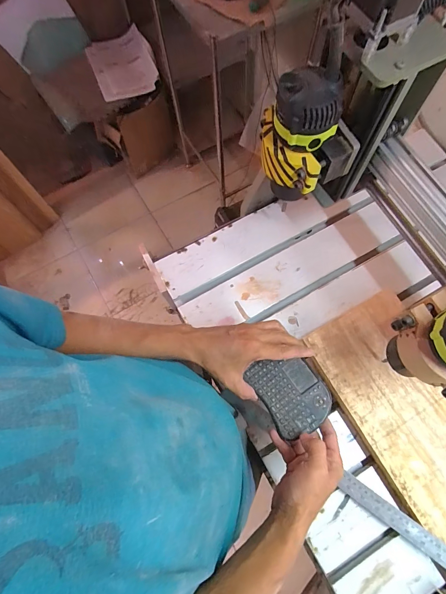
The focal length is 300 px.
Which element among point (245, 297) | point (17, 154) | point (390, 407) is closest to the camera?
point (390, 407)

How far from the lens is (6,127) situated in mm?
1529

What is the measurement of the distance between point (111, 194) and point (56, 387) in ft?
5.412

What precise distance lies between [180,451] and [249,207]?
49.5cm

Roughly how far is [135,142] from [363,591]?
5.640ft

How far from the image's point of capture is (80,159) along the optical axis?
1630 millimetres

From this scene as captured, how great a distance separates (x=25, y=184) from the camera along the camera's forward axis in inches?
55.40

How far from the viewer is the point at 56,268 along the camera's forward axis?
1494 mm

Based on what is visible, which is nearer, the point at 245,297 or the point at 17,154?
the point at 245,297

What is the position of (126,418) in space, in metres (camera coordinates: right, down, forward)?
(-0.077, 0.099, 0.243)

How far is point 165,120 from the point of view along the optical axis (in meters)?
1.442

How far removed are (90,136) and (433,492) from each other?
5.749ft

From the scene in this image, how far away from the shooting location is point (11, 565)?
0.139 m

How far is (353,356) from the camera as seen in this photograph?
50.2cm

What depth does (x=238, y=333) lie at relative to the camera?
417mm

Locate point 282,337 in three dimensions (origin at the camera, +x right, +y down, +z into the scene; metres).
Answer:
(0.087, 0.059, 0.425)

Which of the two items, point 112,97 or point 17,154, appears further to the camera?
point 17,154

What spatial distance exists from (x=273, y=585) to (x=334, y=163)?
0.501 metres

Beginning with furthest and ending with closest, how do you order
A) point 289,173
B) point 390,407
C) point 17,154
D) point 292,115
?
point 17,154, point 390,407, point 289,173, point 292,115

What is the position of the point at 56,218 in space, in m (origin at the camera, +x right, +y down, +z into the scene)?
(-0.788, -0.368, 1.543)

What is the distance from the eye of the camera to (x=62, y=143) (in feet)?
5.150

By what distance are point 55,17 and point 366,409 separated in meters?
1.584

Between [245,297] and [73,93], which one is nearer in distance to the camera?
[245,297]
